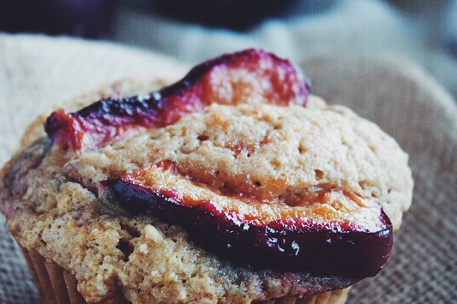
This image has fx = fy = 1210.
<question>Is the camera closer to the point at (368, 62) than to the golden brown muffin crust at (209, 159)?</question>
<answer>No</answer>
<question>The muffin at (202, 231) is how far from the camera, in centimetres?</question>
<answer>About 20.6 centimeters</answer>
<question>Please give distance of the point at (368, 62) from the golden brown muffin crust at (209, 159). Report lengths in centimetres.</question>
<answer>About 9.9 centimeters</answer>
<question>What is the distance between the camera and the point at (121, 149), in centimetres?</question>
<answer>About 22.3 centimeters</answer>
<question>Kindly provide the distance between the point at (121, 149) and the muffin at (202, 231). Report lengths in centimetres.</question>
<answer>About 2.6 centimeters</answer>
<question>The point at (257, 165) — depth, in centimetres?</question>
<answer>About 21.7 centimeters</answer>
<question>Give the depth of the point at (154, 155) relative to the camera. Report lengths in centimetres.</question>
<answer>About 22.0 centimeters</answer>
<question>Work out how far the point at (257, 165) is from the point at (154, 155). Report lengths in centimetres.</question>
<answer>About 1.9 centimeters</answer>
